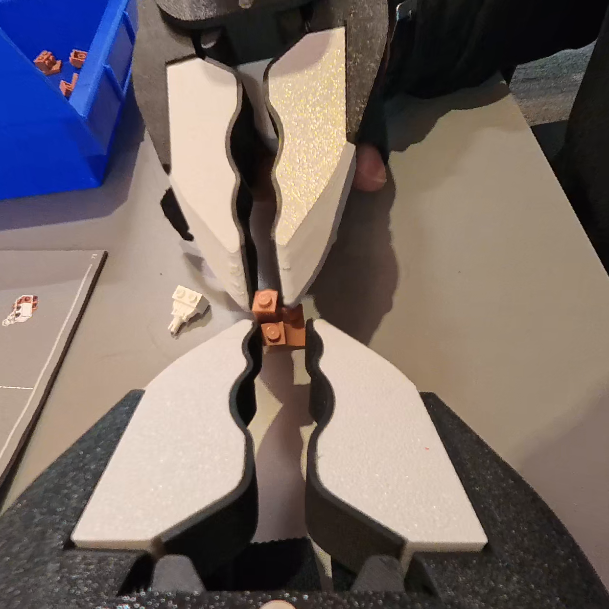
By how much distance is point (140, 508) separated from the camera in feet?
0.202

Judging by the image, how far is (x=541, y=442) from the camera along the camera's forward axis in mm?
161

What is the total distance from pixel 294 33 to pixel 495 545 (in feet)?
0.547

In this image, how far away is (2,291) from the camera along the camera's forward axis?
231mm

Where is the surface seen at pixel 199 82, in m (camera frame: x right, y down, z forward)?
(-0.038, -0.077, 0.151)

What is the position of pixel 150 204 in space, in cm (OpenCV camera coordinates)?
(-10.4, -6.5, 27.0)

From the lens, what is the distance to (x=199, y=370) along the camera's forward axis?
0.098 m

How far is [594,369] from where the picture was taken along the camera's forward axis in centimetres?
17.8

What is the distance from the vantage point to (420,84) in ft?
0.968

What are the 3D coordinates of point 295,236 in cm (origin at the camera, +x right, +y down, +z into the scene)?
(-0.4, -2.1, 13.2)

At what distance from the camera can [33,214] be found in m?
0.274

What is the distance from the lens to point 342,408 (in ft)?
0.286

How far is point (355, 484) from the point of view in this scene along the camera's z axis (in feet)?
0.224

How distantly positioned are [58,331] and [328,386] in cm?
18.3

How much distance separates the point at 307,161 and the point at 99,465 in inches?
4.29

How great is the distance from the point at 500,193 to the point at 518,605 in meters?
0.237

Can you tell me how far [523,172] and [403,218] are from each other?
79 millimetres
